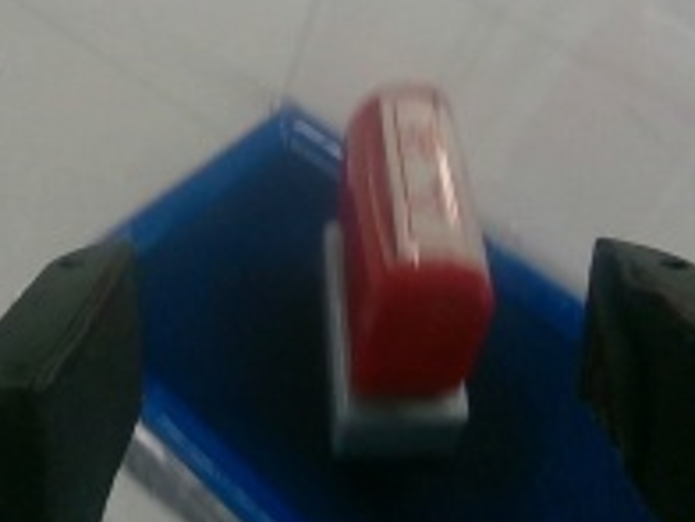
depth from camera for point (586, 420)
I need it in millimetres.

~154 mm

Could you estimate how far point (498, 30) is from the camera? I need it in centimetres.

~24.7 cm

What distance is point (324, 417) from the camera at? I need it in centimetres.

~15.1 cm

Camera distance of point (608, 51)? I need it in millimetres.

~245 mm

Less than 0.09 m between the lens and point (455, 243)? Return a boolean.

false

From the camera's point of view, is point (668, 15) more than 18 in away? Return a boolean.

false

